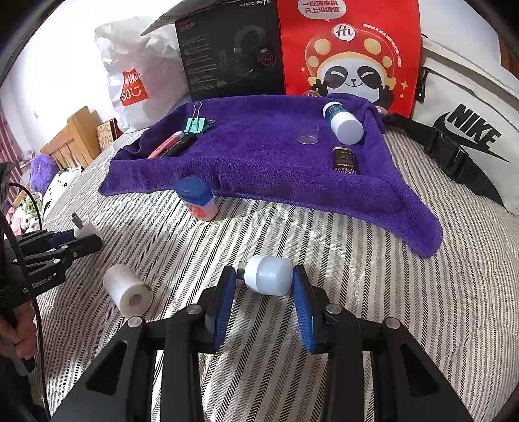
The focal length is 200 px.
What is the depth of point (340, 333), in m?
0.061
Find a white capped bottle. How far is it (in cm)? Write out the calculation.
Location: (269, 275)
Edges: (242, 272), (292, 277)
Size in the image = sqrt((292 - 242)^2 + (277 - 272)^2) = 50 px
True size: about 2.9 cm
Depth = focal length * true size / size in the image = 200 * 2.9 / 50 = 11.6 cm
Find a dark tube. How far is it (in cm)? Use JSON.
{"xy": [179, 145], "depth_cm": 24.2}
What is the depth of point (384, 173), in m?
0.131
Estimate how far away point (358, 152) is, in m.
0.205
